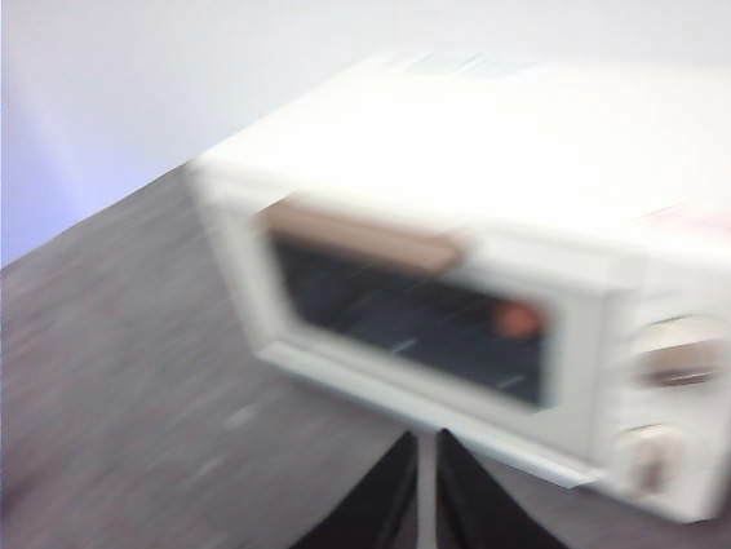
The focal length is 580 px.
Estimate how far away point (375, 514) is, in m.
0.085
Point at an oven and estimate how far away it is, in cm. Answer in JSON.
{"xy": [517, 169], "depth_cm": 32.3}
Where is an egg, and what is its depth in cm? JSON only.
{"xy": [519, 319], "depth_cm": 32.4}
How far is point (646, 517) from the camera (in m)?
0.374
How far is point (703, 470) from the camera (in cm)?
31.0
